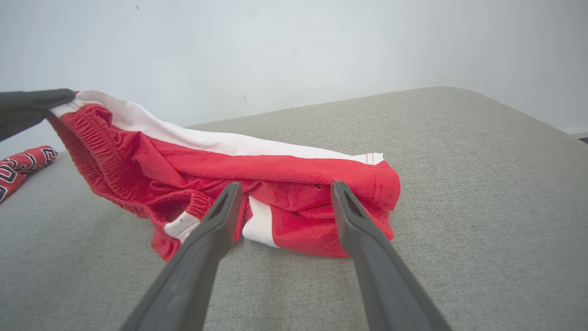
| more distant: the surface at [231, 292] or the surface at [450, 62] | the surface at [450, 62] |
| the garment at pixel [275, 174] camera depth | 19.3 cm |
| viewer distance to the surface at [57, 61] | 56.0 cm |
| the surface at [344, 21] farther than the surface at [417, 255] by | 35.0 cm |
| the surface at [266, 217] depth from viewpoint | 19.3 cm |
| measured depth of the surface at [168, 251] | 19.7 cm |
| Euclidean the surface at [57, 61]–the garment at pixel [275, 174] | 78.9 cm |
